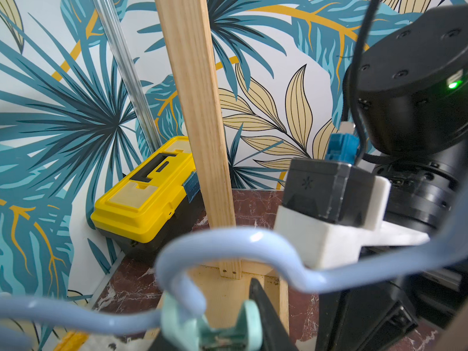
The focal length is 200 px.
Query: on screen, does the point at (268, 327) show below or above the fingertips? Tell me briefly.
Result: The point at (268, 327) appears below the fingertips in the image.
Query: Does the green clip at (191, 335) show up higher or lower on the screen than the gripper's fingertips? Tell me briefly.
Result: In the photo, the green clip at (191, 335) appears lower than the gripper's fingertips.
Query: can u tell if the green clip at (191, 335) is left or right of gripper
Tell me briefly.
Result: The green clip at (191, 335) lies to the gripper's left.
